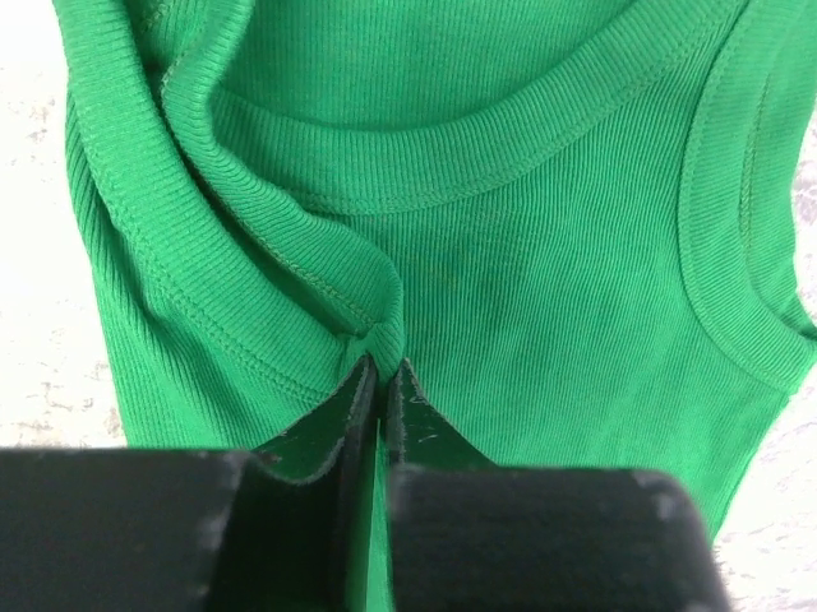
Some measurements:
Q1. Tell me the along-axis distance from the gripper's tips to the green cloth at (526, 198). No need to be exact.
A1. about 0.05 m

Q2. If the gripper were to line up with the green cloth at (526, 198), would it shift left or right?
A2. right

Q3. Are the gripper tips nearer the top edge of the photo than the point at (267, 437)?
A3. yes

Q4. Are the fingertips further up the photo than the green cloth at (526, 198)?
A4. no

